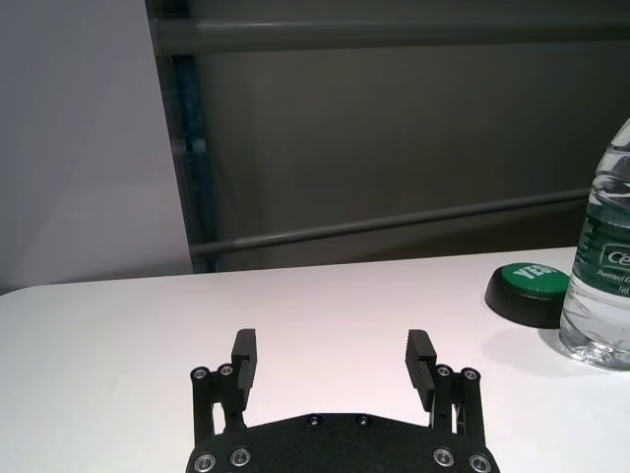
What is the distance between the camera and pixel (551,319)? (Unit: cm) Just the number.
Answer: 35.2
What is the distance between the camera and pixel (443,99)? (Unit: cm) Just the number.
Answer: 88.7
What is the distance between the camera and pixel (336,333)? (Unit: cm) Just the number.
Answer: 36.6
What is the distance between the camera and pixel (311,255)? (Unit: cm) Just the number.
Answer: 95.4
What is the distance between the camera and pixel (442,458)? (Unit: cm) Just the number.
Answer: 9.6
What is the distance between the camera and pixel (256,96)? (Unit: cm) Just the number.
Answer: 79.2
